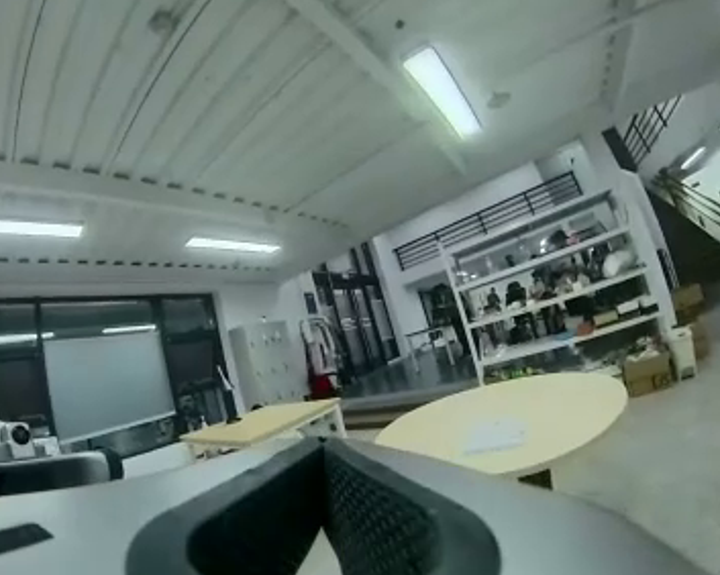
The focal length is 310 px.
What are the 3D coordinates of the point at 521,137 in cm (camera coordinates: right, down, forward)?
(199.4, -181.7, 341.7)

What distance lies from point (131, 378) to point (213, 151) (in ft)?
10.975

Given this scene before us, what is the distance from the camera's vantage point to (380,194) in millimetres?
4014

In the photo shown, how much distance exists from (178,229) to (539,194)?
923.8 cm

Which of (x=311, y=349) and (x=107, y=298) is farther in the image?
(x=311, y=349)

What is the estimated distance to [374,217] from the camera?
180.12 inches

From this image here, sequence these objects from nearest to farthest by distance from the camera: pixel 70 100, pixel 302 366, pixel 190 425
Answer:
pixel 70 100
pixel 190 425
pixel 302 366

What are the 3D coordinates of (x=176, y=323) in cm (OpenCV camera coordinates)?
(-285.0, 55.9, 431.9)

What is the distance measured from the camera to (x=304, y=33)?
1.500 metres

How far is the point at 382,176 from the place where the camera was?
139.77 inches

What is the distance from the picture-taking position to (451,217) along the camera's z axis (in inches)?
373.98

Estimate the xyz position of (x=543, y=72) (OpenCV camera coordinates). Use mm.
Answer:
(1699, -1929, 2308)

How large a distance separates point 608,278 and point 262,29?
3.505 m

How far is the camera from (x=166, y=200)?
237.7cm

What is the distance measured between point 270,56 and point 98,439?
4.576 metres

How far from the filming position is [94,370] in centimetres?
315.3

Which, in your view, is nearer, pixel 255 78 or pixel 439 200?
pixel 255 78

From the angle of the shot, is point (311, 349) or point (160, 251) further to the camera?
point (311, 349)

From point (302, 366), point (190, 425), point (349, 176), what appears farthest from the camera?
point (302, 366)

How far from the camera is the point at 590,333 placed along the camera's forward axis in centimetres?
266.9

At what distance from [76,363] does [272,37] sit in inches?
167.27

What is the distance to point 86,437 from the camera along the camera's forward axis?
2784mm

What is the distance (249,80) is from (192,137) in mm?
653
